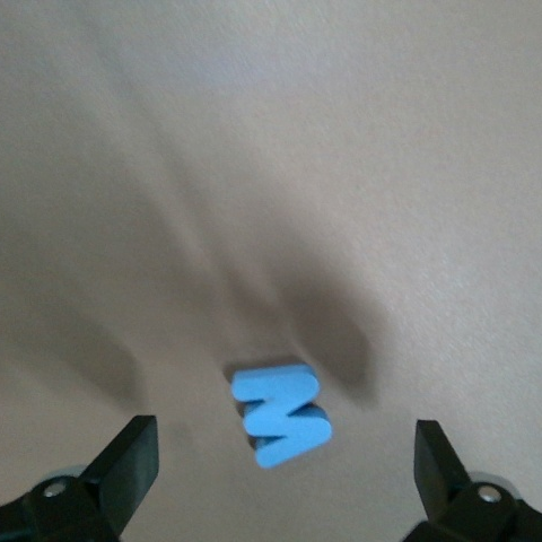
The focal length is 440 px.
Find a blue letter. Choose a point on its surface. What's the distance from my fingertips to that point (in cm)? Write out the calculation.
Where the fingertips would meet: pixel (287, 441), depth ≈ 16.4 cm
Blue letter: pixel (287, 426), depth ≈ 16.2 cm
Ahead = object depth − fingertip depth = 16.2 − 16.4 = -0.2 cm
Right of the fingertips ≈ 0.0 cm
Down from the fingertips ≈ -0.6 cm
Distance = √(ahead² + right² + down²) = √((-0.2)² + 0.0² + (-0.6)²) = 0.6 cm
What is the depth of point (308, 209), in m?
0.154
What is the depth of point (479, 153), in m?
0.154
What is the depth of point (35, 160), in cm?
14.4
